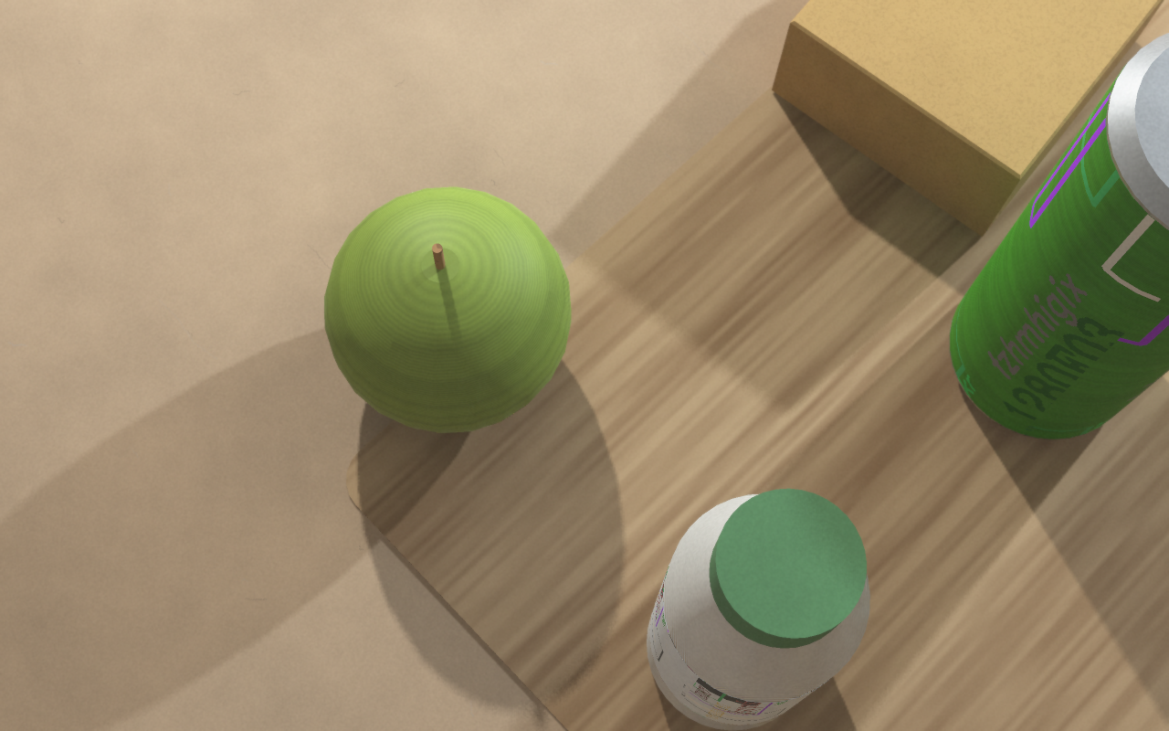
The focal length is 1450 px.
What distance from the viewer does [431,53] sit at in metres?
0.45

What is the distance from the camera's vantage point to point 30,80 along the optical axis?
441 millimetres

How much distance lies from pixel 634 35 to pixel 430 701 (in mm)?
210

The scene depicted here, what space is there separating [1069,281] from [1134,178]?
0.141 ft

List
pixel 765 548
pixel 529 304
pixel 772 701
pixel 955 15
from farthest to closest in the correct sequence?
pixel 955 15, pixel 529 304, pixel 772 701, pixel 765 548

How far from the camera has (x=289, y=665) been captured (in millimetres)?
384

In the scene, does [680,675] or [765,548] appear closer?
[765,548]

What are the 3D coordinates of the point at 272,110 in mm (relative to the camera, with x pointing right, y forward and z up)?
(-94, 439, 77)

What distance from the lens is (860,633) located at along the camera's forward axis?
314mm

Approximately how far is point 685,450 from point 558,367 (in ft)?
0.14

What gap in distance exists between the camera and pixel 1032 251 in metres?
0.34

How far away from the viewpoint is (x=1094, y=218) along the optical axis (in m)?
0.31

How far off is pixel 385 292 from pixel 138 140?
12.5cm

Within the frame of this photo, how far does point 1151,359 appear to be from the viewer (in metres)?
0.34

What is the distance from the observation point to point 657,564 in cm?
39.4

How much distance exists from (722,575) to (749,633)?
0.047 feet

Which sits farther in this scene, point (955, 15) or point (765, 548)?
point (955, 15)

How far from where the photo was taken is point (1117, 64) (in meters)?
0.45

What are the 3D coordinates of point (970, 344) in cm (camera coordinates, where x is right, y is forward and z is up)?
(10.4, 39.3, 0.6)

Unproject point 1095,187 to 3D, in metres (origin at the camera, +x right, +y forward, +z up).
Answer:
(0.106, 0.303, 0.037)

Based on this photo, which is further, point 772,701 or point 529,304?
point 529,304

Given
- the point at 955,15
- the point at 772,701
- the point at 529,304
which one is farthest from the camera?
the point at 955,15
